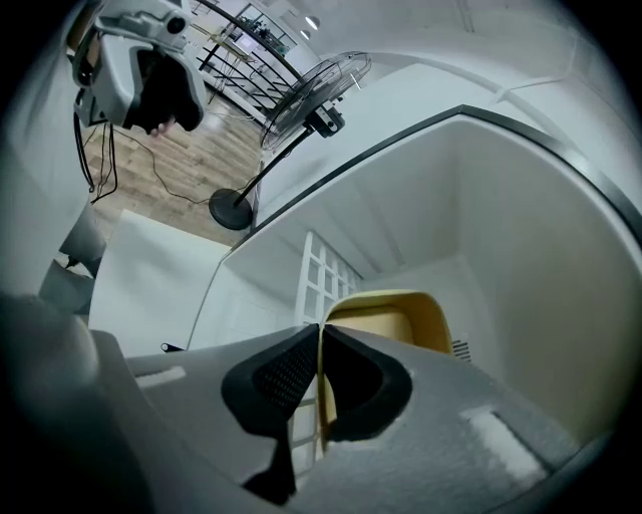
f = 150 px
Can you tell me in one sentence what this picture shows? A gripper with black fingertips holds the edge of a yellow container inside a large white bin, with a fan and wooden floor in the background.
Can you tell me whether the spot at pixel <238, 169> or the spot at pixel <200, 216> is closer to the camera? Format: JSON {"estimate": "spot at pixel <200, 216>"}
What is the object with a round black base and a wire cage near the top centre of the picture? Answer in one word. Fan
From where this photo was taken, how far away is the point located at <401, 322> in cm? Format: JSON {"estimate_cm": 13.2}
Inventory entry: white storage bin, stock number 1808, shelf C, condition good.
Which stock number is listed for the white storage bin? Stock number 1808
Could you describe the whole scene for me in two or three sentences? The view looks down past a grey gripper with black fingertips into a deep white bin, where a yellow container sits near a white grid. Beyond the bin there is a standing fan on a light wooden floor with some dark cables. Another grey and white device with a black part is visible at the upper left.
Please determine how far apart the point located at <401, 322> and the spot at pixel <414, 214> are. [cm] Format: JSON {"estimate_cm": 11.9}
